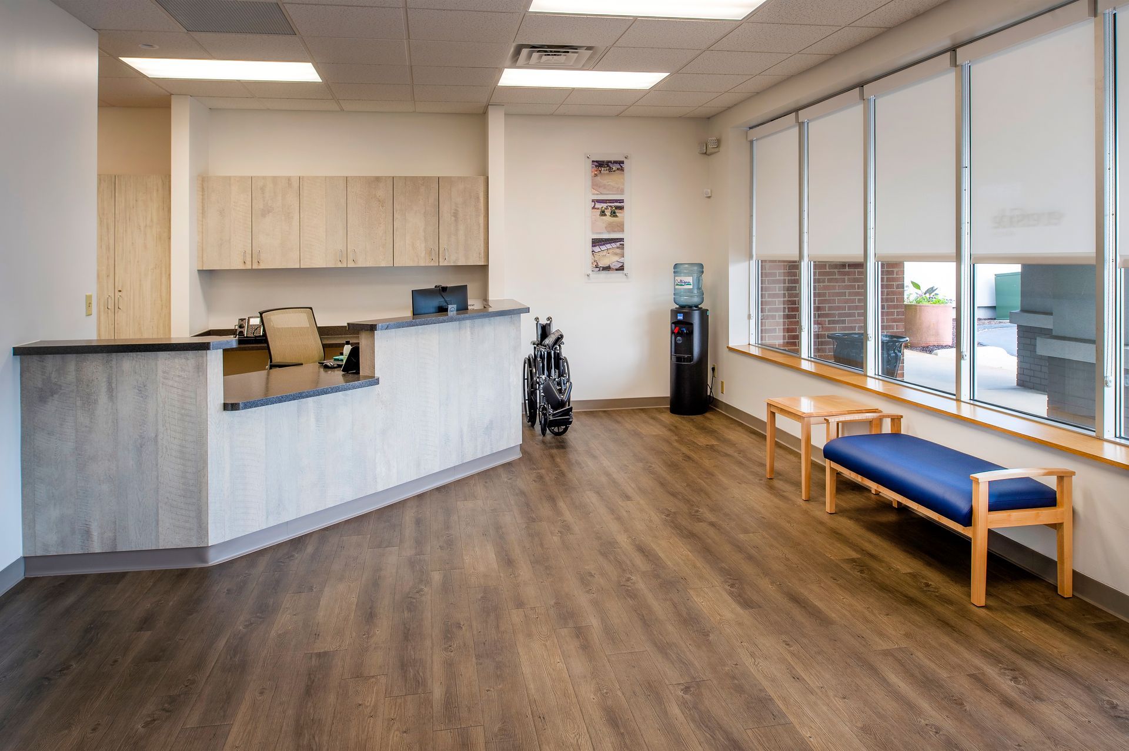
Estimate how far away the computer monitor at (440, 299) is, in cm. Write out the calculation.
Opposite edges: (412, 301), (467, 297)
True span ≈ 36.3 cm
Span in the image = √((467 - 412)² + (301 - 297)²) = 55 px
Focal length ≈ 820 px
Depth = focal length × true span / span in the image = 820 × 36.3 / 55 = 541.2 cm
